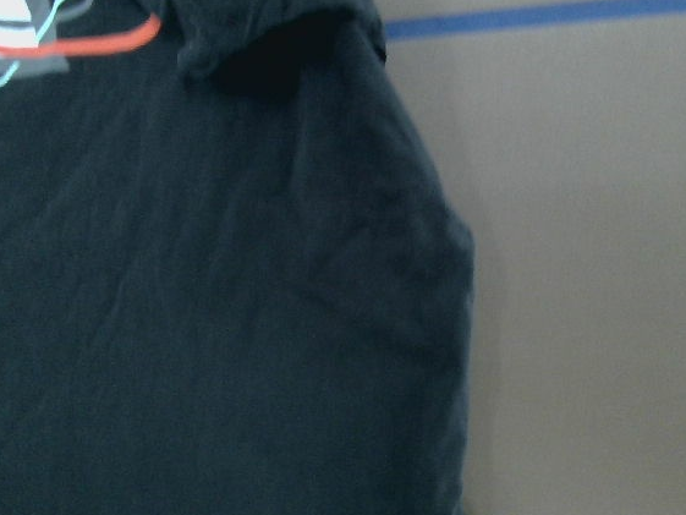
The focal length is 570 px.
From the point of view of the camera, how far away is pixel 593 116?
0.245m

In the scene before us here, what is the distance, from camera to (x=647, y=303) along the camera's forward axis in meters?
0.238

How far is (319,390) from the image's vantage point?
0.259m

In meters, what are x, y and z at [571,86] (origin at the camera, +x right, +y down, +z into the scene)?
(0.101, -0.076, 0.248)

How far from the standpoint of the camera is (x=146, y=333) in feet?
0.900

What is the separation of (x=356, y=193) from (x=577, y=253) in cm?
10.0

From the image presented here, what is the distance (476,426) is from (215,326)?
12.7 centimetres

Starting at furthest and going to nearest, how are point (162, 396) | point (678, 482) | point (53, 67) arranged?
1. point (53, 67)
2. point (162, 396)
3. point (678, 482)

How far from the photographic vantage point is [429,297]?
0.251m

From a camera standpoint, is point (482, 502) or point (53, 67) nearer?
point (482, 502)

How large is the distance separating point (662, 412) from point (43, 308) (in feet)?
0.960

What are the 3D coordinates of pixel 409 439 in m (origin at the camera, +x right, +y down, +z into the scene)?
(0.029, 0.080, 0.250)

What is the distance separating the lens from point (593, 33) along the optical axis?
9.72 inches

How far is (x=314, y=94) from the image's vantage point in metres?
0.266

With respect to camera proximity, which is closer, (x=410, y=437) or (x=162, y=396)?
(x=410, y=437)

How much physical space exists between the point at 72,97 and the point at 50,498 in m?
0.204

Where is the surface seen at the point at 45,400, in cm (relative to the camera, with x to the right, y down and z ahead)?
(-15.0, 7.2, 28.8)

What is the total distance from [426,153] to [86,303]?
0.181 m

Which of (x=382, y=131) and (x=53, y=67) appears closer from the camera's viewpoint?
(x=382, y=131)

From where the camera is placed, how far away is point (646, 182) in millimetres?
240

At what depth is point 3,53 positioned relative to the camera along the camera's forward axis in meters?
0.300

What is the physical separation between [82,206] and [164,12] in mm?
106

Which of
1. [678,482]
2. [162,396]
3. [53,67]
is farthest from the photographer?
[53,67]
